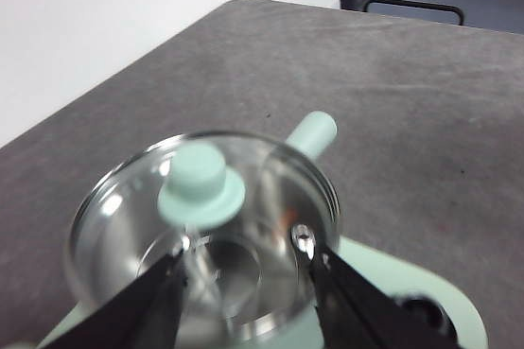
Would the hand remain short of the lid located at (x=202, y=183) following a 4 cm forward move along its axis? Yes
Should the end effector go left or right so it's aligned with the lid located at (x=202, y=183)? left
